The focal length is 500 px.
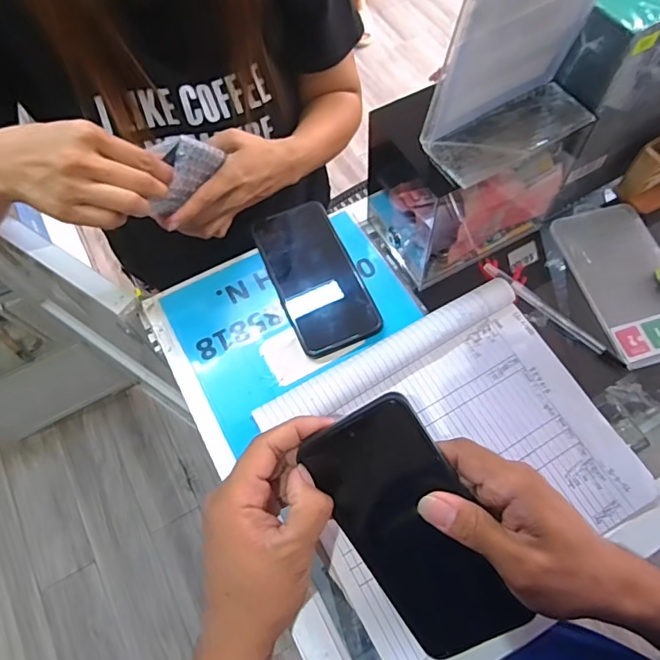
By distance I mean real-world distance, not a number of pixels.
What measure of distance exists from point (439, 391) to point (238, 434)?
0.574 ft

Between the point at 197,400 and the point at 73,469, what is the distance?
1.28m

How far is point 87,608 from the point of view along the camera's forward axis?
130.1cm

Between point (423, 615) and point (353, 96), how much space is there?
564 mm

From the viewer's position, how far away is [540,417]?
0.41 metres

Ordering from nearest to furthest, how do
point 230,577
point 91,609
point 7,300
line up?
point 230,577 → point 7,300 → point 91,609

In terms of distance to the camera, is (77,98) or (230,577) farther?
(77,98)

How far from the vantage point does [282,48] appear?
53.3 centimetres

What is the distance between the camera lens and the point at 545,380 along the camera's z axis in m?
0.42

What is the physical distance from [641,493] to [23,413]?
1678 millimetres

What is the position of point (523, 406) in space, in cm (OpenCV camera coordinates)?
(16.4, 6.5, 41.5)

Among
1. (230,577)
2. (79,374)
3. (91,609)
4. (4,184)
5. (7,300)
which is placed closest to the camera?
(230,577)

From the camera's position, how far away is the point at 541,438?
402 millimetres

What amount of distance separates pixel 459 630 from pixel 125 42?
56.8 cm

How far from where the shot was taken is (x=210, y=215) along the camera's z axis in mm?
479

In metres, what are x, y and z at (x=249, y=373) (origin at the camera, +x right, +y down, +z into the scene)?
(-0.073, 0.039, 0.452)

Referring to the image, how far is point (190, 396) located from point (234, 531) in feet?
0.59

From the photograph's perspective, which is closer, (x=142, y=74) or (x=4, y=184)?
(x=4, y=184)

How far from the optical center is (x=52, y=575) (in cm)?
134.9

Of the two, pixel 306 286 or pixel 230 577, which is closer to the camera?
pixel 230 577

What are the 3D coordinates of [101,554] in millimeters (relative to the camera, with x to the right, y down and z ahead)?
(-624, 613, 1371)

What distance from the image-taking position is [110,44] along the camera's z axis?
0.48m

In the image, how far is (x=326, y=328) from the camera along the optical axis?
456 mm
